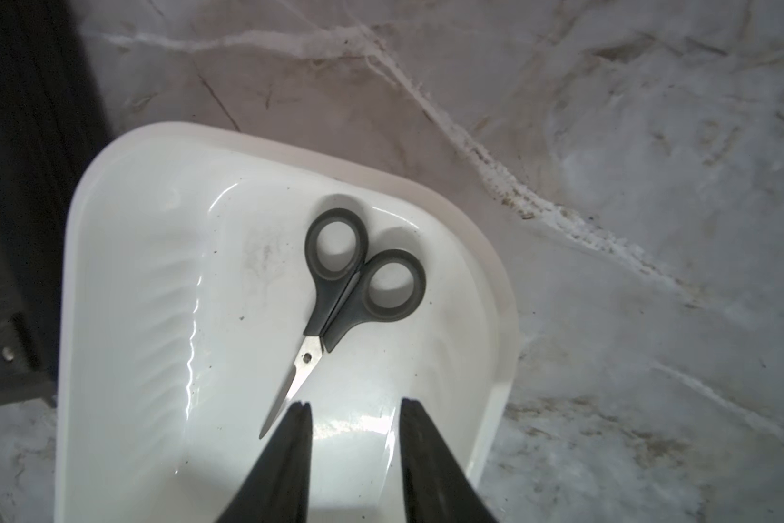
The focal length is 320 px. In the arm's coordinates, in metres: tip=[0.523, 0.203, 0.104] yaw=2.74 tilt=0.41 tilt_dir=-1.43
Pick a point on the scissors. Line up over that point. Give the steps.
Scissors: at (346, 305)
Spot straight below the gripper: (389, 324)
Error right in the picture ≈ -0.023 m
Error up in the picture ≈ 0.008 m
Picture right, in the arm's axes = (cos(yaw), sin(yaw)) = (cos(2.74), sin(2.74)) = (-0.920, 0.391)
Picture up, in the arm's axes = (-sin(yaw), cos(yaw)) = (-0.391, -0.920)
Move = error right * picture right + error up * picture up = -0.023 * (-0.920, 0.391) + 0.008 * (-0.391, -0.920) = (0.018, -0.016) m
Goal = tip + move = (0.523, 0.203) + (0.018, -0.016) = (0.541, 0.187) m
Length of the move = sqrt(0.018^2 + (-0.016)^2) = 0.024 m
Lined up already (within 0.02 m)? 0.024 >= 0.02, so no
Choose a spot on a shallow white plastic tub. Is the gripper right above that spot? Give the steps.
Shallow white plastic tub: at (187, 288)
Spot straight below the gripper: (389, 324)
Error right in the picture ≈ -0.115 m
Error up in the picture ≈ 0.011 m
Picture right, in the arm's axes = (cos(yaw), sin(yaw)) = (cos(2.74), sin(2.74)) = (-0.920, 0.391)
Picture up, in the arm's axes = (-sin(yaw), cos(yaw)) = (-0.391, -0.920)
Move = error right * picture right + error up * picture up = -0.115 * (-0.920, 0.391) + 0.011 * (-0.391, -0.920) = (0.101, -0.055) m
Goal = tip + move = (0.523, 0.203) + (0.101, -0.055) = (0.624, 0.148) m
Length of the move = sqrt(0.101^2 + (-0.055)^2) = 0.115 m
Lined up (within 0.02 m)? 0.115 >= 0.02, so no
